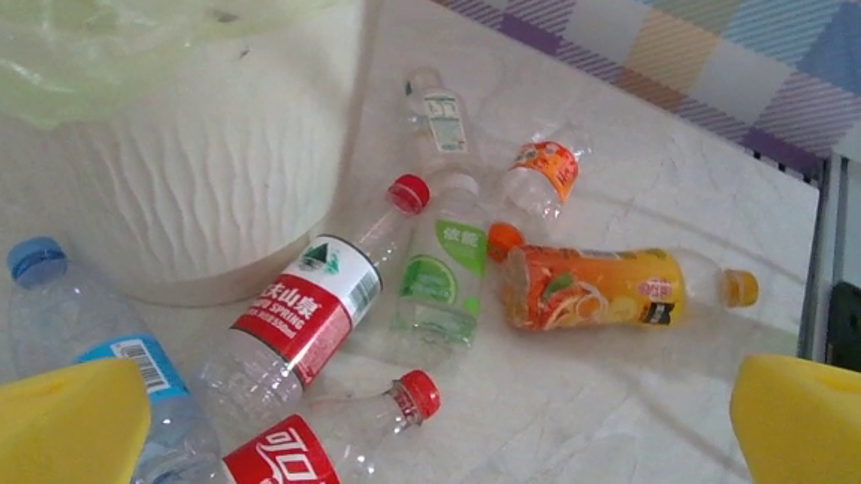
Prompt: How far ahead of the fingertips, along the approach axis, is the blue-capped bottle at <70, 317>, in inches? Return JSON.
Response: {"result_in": 9.6}

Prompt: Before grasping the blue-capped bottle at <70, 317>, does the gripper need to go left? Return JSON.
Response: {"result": true}

